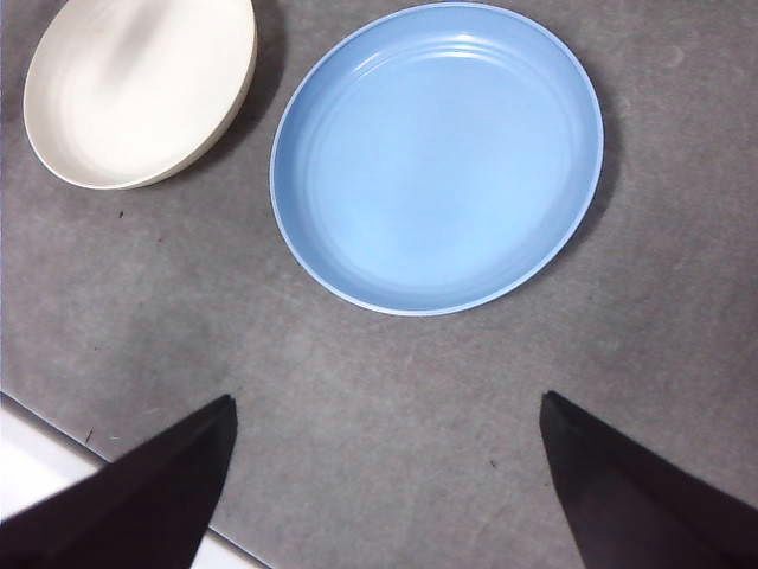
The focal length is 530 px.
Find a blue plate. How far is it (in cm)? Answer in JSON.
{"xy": [436, 153], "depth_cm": 34.0}
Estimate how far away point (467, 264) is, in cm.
31.6
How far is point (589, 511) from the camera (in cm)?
9.9
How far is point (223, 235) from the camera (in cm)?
37.4
